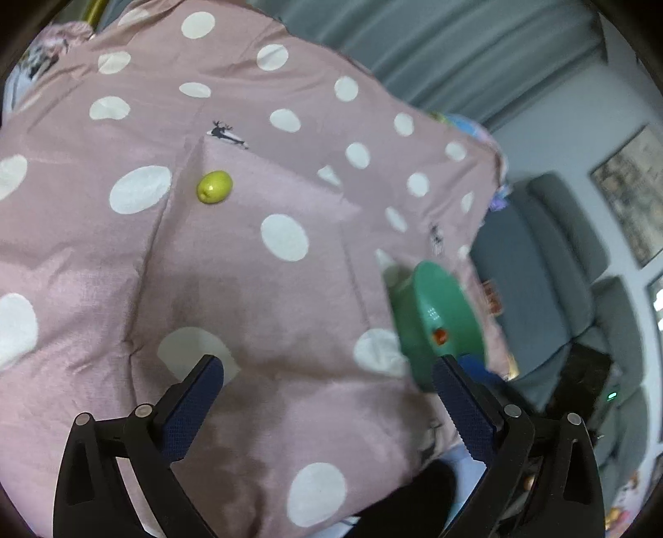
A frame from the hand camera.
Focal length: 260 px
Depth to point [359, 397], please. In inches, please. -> 9.3 in
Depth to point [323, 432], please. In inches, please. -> 8.0 in
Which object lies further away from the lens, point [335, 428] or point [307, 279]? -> point [307, 279]
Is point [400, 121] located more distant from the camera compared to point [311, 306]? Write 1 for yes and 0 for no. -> 1
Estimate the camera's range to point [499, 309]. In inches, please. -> 27.7 in
